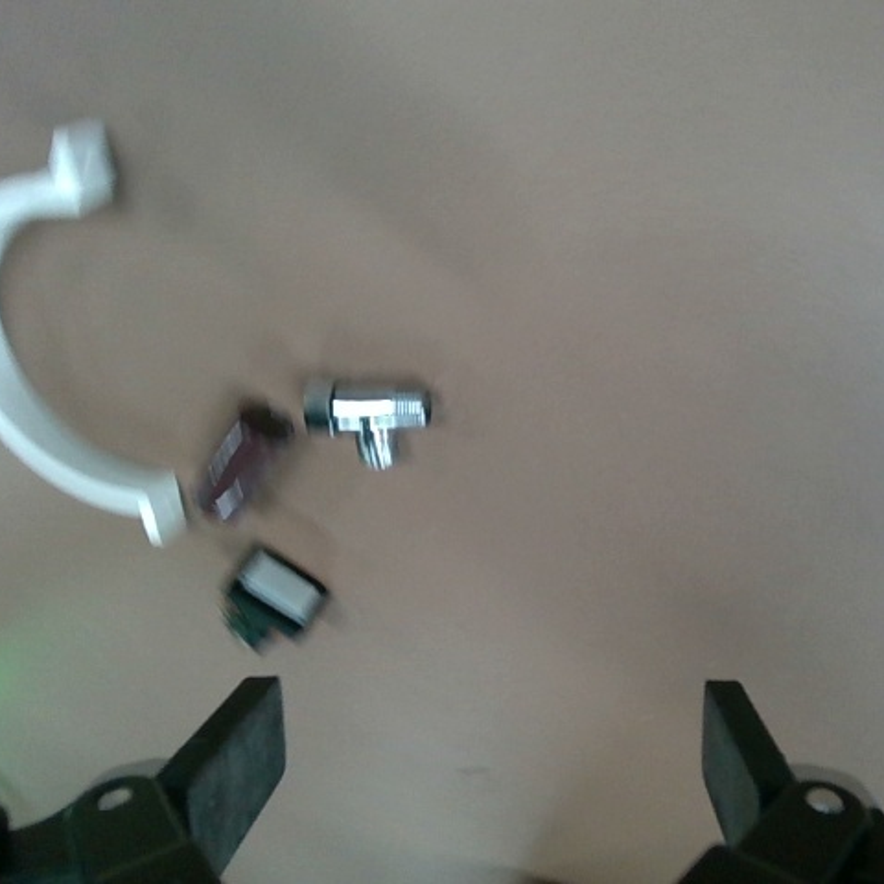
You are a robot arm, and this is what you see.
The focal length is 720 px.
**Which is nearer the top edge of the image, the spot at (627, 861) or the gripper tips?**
the gripper tips

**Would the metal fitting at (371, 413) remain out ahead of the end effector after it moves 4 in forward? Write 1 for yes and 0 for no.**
1

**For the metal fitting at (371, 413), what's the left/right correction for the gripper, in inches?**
2.6 to the left

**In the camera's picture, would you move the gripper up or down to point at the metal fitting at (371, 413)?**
up

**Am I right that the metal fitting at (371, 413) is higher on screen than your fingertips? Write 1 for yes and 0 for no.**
1

